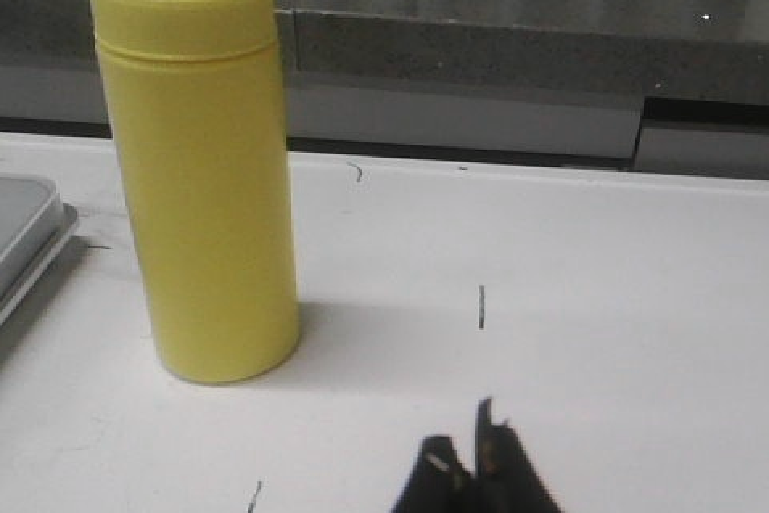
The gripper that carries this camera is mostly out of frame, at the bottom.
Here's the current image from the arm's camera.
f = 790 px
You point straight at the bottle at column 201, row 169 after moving 10 cm to the left and 1 cm up.
